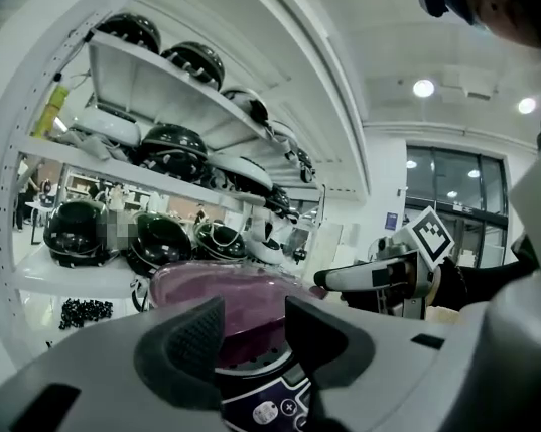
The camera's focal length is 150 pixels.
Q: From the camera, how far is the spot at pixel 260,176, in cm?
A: 72.6 centimetres.
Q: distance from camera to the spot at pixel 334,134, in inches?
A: 68.4 inches.
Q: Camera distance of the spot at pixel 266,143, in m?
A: 0.822 metres.
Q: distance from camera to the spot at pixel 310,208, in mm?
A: 5323 millimetres.
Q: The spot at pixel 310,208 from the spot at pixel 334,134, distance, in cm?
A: 371.5 centimetres.
